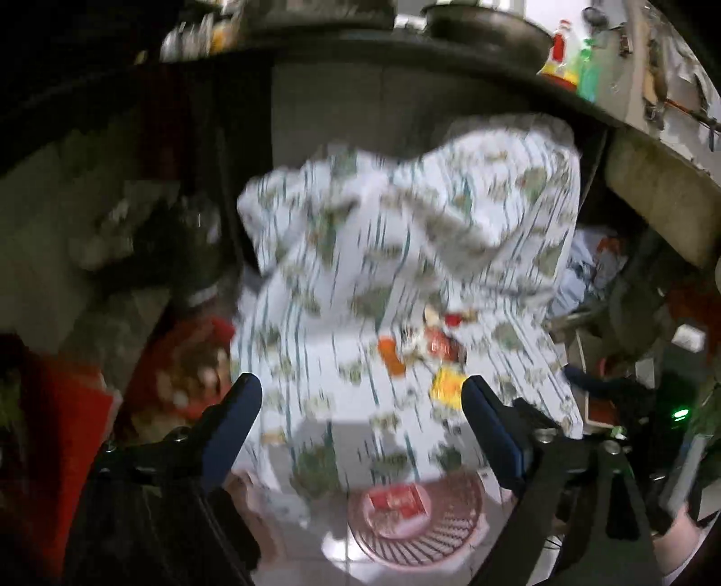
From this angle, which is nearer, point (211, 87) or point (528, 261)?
point (211, 87)

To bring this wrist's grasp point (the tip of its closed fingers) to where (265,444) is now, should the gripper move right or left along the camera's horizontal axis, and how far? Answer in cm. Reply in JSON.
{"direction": "left", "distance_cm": 12.8}

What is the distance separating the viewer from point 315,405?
38.0cm

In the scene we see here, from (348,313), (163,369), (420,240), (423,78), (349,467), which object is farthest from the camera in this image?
(423,78)

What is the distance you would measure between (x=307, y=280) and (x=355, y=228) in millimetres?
119

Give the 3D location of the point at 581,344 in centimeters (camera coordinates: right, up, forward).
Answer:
(63.4, -12.5, 59.3)

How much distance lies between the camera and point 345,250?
33.7cm

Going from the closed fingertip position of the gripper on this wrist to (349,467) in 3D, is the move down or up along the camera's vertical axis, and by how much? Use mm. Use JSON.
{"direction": "down", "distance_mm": 184}

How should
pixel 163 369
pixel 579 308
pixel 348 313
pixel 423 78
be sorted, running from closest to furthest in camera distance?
1. pixel 348 313
2. pixel 163 369
3. pixel 423 78
4. pixel 579 308

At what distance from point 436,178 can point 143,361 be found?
2.110 feet

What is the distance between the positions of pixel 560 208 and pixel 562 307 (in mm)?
297

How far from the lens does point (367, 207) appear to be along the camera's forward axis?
31.0cm

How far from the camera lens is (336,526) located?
10.58 inches

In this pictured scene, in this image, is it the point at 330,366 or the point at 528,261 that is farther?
the point at 528,261

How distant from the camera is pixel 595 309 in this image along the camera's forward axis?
0.58m

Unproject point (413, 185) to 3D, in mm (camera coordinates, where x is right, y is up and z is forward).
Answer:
(69, 146, 325)

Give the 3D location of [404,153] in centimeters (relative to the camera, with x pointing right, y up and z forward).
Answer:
(11.2, 36.5, 61.1)

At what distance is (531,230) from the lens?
1.473ft

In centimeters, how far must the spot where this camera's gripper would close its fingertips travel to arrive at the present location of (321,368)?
31.1

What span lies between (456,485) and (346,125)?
2.677 ft

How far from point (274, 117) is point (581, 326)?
108.8cm

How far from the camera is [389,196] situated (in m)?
0.32

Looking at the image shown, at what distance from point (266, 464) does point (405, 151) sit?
702 mm

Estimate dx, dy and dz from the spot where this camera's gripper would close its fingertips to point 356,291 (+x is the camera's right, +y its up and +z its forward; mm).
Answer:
(-4, 47, 254)

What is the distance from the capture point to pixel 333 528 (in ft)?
0.87

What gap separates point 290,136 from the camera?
0.66m

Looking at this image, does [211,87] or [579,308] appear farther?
[579,308]
